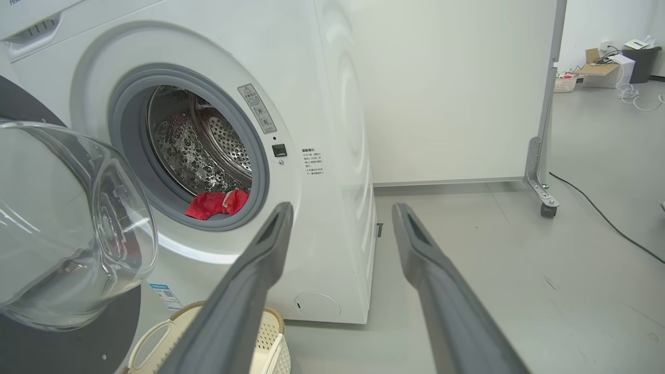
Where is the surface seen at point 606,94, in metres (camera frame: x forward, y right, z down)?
(1.566, 1.796, -0.600)

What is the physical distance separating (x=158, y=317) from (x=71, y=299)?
1.632 ft

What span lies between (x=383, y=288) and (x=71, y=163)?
0.594 metres

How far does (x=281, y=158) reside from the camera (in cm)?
37.9

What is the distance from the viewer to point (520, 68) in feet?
2.204

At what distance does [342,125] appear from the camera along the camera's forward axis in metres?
0.402

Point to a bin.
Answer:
[641, 62]

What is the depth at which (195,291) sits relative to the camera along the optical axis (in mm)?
570

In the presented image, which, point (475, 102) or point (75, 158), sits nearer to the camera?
point (75, 158)

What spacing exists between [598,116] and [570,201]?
94.6 centimetres

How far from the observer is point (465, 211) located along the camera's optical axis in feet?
2.646

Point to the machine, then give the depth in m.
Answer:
(332, 104), 0.350 m

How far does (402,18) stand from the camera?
0.660 m

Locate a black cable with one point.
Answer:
(604,217)

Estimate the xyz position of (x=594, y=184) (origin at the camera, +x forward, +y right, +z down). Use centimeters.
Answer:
(78.9, 85.1, -0.5)

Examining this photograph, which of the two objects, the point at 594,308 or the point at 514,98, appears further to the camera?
the point at 514,98

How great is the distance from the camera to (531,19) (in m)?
0.614

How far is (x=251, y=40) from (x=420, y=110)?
60.2 centimetres

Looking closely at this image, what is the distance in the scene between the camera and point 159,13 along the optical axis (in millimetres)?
304

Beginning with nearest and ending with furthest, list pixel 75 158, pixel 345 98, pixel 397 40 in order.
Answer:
pixel 75 158
pixel 345 98
pixel 397 40
